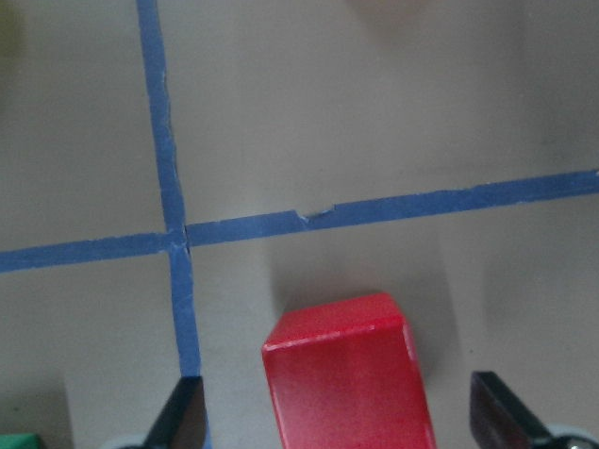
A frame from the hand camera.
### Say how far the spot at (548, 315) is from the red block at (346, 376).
3.8 in

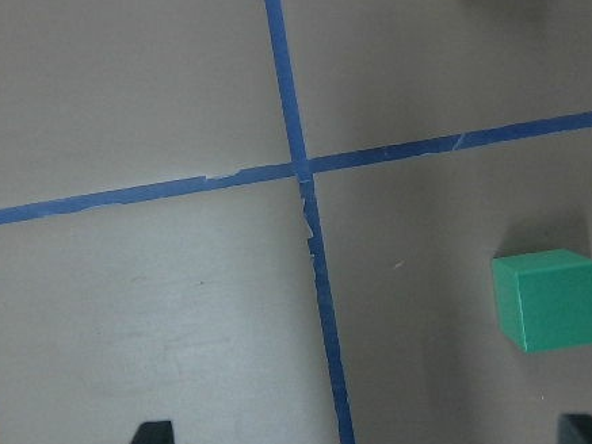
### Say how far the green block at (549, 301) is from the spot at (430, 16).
7.4 in

